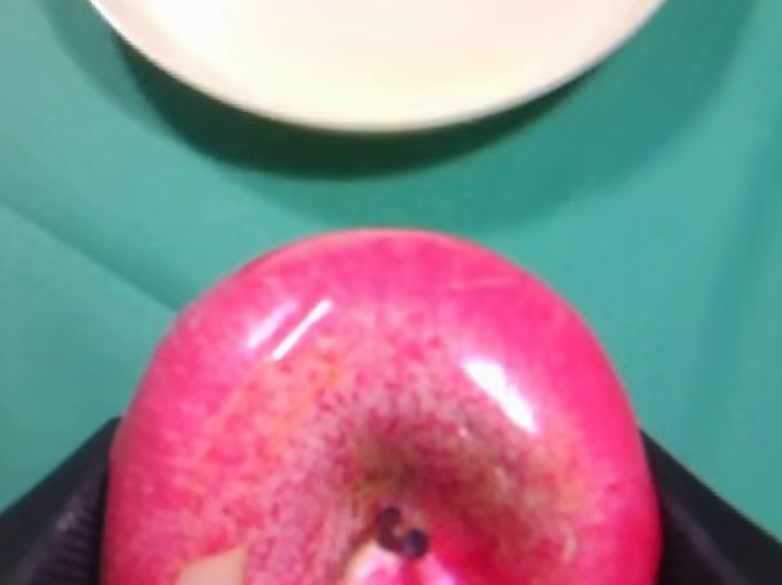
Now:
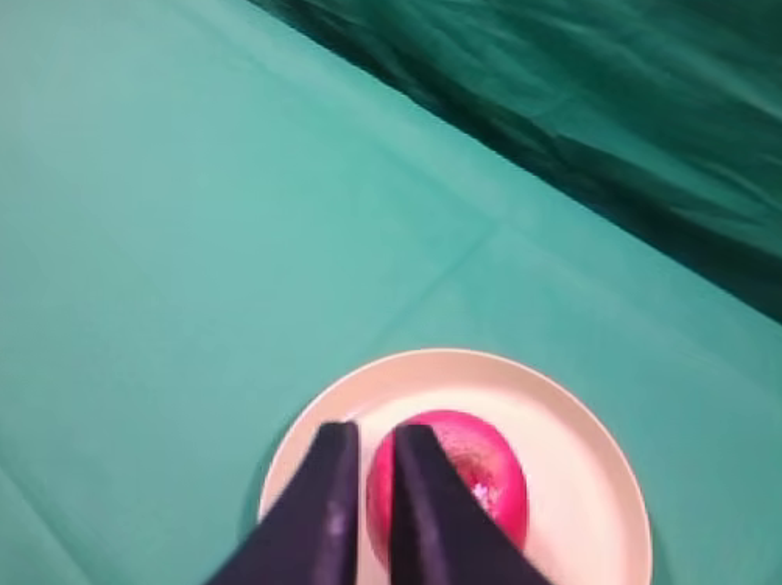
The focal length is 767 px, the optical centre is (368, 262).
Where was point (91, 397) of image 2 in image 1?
out of view
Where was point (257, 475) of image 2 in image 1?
out of view
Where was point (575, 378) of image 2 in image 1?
out of view
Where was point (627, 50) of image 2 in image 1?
out of view
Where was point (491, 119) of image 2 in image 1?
out of view
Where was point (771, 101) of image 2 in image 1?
out of view
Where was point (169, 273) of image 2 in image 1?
out of view
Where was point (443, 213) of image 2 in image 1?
out of view
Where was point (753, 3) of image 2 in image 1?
out of view
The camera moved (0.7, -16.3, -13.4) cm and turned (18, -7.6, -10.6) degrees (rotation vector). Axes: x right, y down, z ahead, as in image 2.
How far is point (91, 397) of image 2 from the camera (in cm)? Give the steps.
In image 1: out of view, so can't triangulate
Depth ≈ 44.8 cm
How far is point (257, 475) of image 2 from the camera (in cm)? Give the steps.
In image 1: out of view, so can't triangulate
Depth ≈ 41.3 cm
